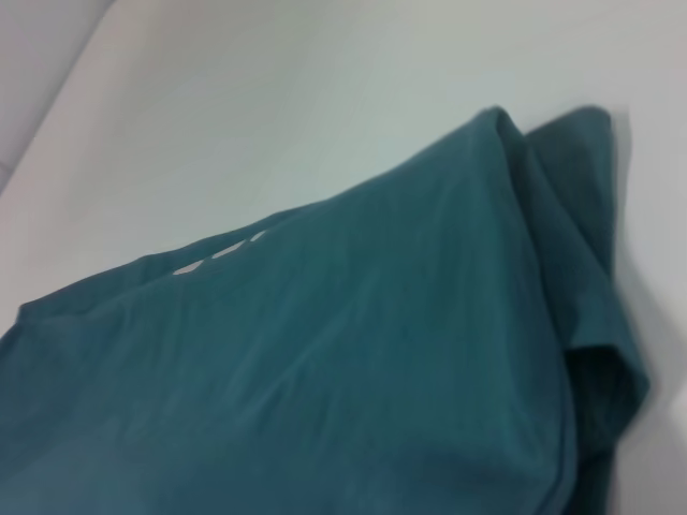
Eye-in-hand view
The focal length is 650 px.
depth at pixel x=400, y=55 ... 18 inches.
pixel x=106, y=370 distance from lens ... 18 inches.
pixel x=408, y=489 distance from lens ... 10 inches.
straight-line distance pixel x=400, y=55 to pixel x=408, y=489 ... 12 inches.
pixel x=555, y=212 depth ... 11 inches.
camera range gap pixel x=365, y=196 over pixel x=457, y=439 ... 5 inches.
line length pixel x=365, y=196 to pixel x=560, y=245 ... 5 inches.
